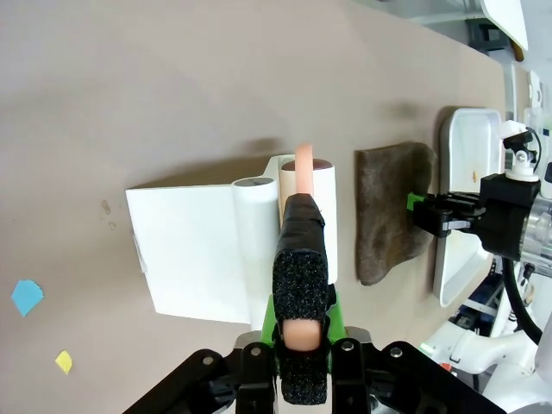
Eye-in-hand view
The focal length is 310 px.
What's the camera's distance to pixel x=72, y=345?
About 19.7 cm from the camera.
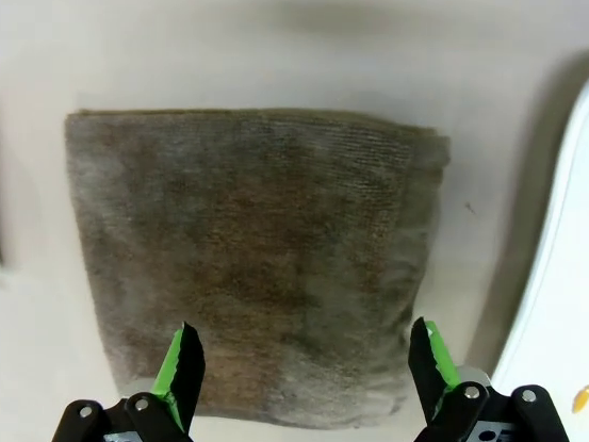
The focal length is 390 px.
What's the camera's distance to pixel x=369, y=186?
About 14.4 cm from the camera.
